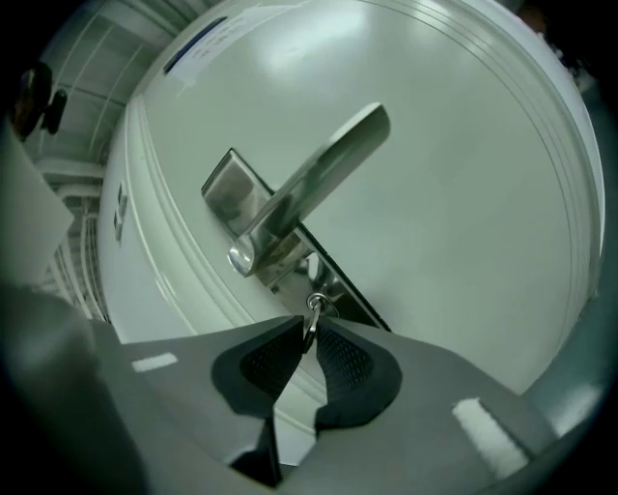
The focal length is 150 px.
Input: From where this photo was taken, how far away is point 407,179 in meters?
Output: 0.105
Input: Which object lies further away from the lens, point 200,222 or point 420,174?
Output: point 200,222
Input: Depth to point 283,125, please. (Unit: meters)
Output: 0.119
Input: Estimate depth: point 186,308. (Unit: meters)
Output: 0.165
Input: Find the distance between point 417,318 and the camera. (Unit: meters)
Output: 0.119
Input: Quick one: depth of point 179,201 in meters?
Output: 0.165
